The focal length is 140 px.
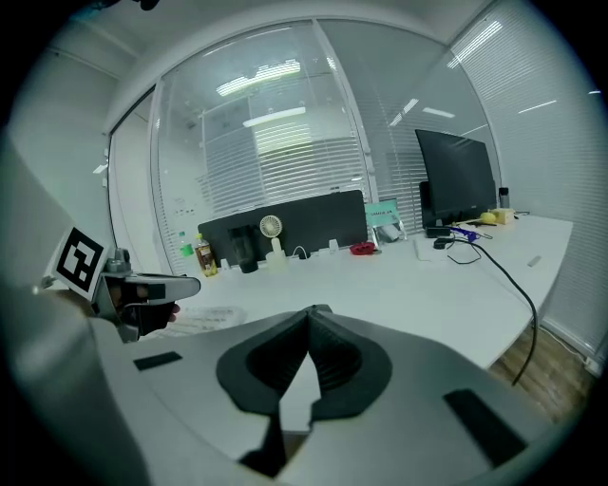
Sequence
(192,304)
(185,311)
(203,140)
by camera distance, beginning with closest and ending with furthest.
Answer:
(185,311)
(192,304)
(203,140)

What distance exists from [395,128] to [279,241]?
2.621ft

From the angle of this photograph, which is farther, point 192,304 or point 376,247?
point 376,247

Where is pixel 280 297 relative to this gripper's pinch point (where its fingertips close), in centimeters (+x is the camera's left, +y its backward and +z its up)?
(6.2, -24.9, -9.0)

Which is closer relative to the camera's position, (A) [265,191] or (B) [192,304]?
(B) [192,304]

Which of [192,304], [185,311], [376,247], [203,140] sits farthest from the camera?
[203,140]

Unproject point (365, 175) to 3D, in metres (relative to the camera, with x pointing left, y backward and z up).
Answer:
(-0.265, -0.596, 0.309)

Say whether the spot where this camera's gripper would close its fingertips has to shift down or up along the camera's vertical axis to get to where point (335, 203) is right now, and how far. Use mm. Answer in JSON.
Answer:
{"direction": "up", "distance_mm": 216}

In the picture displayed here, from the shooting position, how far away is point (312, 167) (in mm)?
622

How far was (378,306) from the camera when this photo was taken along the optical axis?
0.254 metres

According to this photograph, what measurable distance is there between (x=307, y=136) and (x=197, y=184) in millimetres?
635

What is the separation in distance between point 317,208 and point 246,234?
312mm

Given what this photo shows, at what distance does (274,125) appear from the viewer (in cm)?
58.4

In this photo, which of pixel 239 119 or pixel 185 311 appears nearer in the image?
pixel 185 311

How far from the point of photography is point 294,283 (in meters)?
0.422

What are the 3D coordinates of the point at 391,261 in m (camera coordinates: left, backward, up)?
(-0.271, -0.420, -0.061)

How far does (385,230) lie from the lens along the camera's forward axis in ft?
1.873

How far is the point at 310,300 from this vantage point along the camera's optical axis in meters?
0.322

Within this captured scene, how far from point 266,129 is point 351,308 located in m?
0.817

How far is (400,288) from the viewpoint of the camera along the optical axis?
11.25 inches

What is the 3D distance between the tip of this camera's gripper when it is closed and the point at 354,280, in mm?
298

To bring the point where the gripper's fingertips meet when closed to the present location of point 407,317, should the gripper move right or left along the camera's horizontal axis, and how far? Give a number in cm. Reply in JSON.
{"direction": "right", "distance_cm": 18.0}

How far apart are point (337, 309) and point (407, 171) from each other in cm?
70.9

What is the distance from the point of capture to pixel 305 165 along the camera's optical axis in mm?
621

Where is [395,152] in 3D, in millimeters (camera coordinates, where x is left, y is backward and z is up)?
(-425, -560, 434)

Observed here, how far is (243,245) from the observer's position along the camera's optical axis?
55.2 centimetres

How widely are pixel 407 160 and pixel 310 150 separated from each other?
1.565 ft
